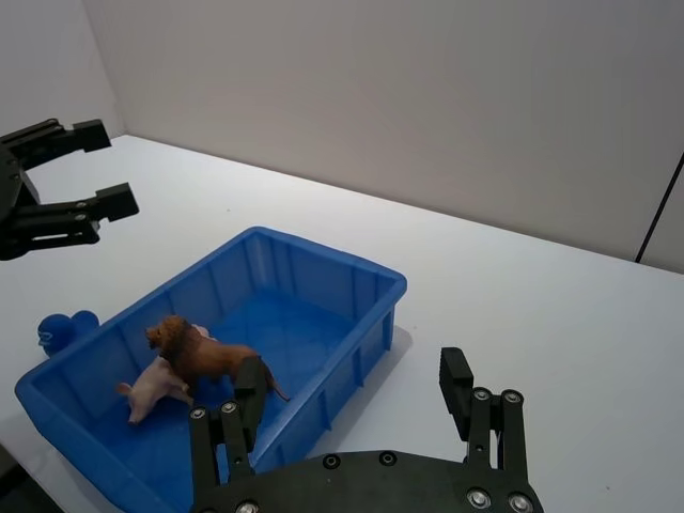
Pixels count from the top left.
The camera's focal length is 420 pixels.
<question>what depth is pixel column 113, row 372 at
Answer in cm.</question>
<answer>about 32.6 centimeters</answer>
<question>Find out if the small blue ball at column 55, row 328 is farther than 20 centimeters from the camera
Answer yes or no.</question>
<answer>yes</answer>
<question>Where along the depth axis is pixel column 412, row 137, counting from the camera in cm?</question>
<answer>about 54.3 centimeters</answer>
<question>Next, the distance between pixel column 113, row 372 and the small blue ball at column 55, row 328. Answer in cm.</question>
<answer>about 8.3 centimeters</answer>
